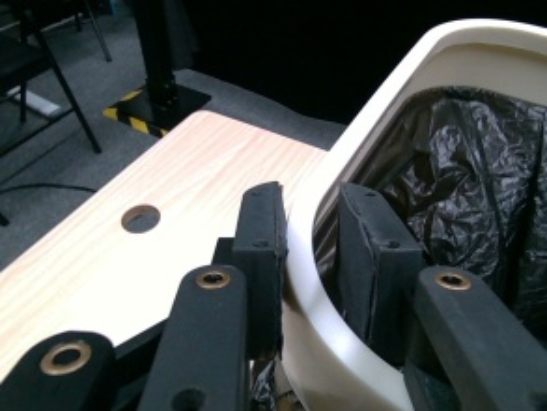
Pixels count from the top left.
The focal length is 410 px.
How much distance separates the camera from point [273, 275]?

approximately 7.8 centimeters

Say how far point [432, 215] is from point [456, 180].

approximately 1.9 centimeters

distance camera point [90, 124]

approximately 171.8 centimeters

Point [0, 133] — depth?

approximately 164.2 centimeters

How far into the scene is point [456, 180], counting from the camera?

approximately 17.9 centimeters

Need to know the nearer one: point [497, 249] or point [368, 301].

point [368, 301]

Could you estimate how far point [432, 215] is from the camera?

approximately 17.9 centimeters

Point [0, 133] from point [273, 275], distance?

approximately 194.3 centimeters

